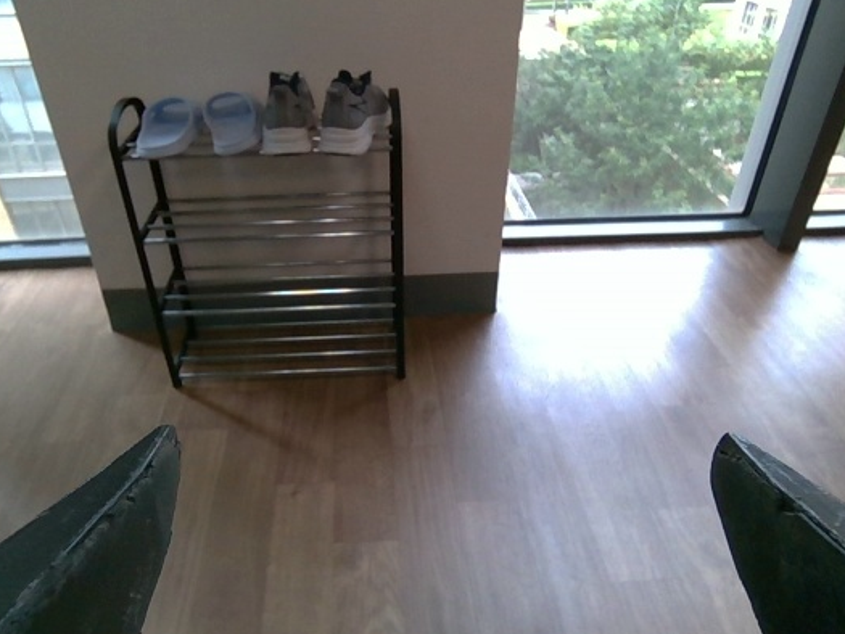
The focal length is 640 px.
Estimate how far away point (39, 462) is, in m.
1.10
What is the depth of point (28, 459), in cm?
110.8
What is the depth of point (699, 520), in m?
1.00
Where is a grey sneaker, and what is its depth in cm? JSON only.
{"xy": [356, 108], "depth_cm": 111.1}
